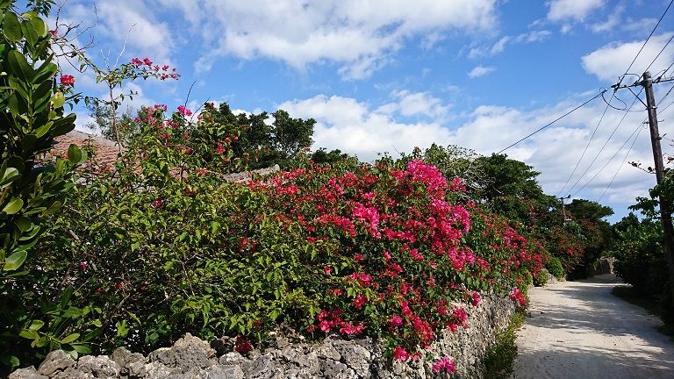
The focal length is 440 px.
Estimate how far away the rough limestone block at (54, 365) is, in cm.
235.7
